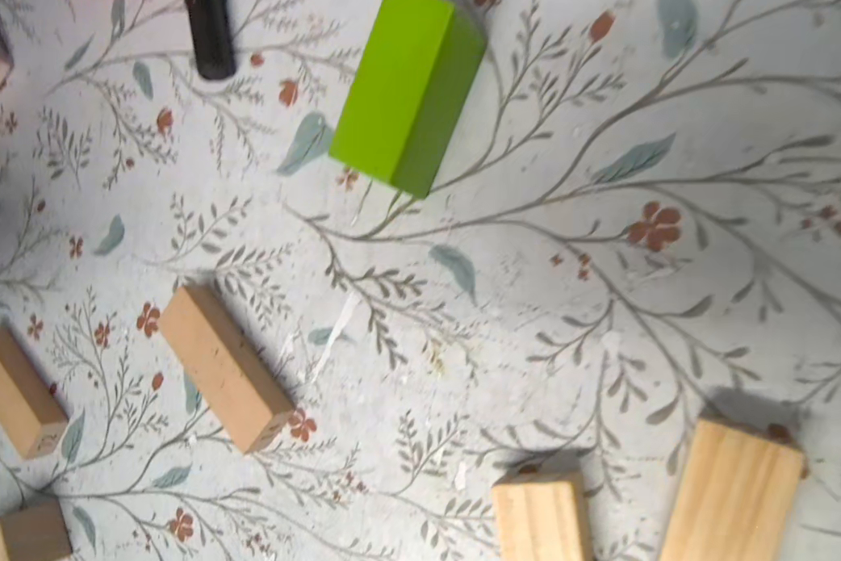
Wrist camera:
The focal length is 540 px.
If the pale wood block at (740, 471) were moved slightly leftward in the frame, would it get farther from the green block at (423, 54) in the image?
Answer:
no
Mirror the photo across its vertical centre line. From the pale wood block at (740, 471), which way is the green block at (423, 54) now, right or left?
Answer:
right
